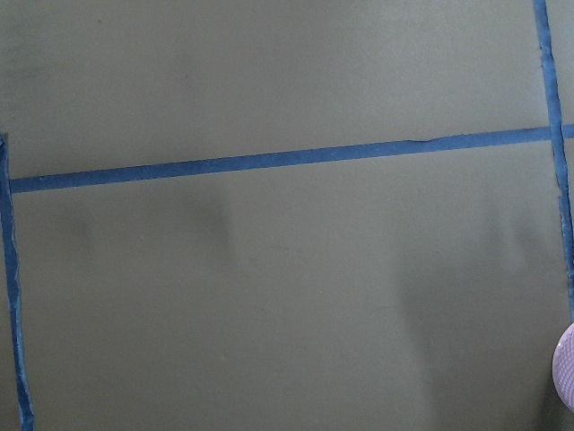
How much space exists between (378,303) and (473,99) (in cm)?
16.5

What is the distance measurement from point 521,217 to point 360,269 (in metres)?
0.126

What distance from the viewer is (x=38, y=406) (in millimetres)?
292

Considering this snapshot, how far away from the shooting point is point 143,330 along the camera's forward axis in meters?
0.296

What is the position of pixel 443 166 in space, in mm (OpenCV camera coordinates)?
(114, -38, 305)

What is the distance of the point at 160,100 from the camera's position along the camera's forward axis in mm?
299

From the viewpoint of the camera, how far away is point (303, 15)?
30.3 centimetres

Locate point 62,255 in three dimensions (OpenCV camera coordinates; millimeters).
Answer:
(-159, 26, 294)

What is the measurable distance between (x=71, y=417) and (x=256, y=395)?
0.131 meters

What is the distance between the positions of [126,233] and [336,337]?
16.7 cm

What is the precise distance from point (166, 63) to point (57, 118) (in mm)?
86

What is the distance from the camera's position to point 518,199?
0.307 metres

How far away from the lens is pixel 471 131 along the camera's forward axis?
1.005 ft

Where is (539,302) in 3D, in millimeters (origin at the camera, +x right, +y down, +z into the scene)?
(185, 62, 306)

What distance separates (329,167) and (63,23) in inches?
8.54

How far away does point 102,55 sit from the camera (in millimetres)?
298

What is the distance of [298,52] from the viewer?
303mm

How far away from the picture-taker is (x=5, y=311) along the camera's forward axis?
29.2 centimetres
